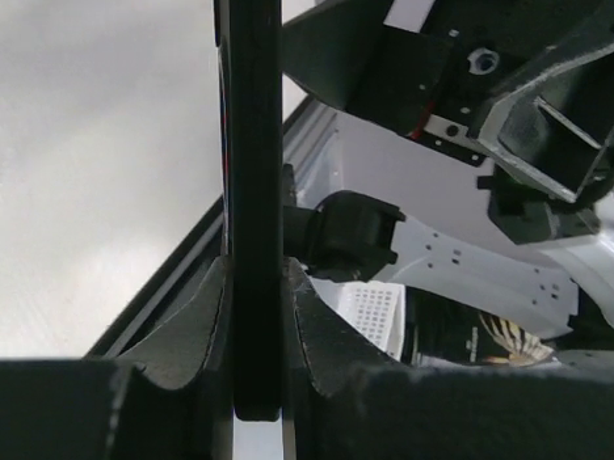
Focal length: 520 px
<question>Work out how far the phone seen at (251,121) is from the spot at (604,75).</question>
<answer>about 168 mm</answer>
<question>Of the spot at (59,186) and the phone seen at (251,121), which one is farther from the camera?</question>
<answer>the spot at (59,186)</answer>
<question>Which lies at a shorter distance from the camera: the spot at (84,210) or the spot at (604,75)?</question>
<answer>the spot at (604,75)</answer>
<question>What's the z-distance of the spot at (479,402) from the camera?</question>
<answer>about 33 mm</answer>
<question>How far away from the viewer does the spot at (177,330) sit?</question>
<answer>about 89 mm</answer>
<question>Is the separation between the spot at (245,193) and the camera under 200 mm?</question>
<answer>yep</answer>
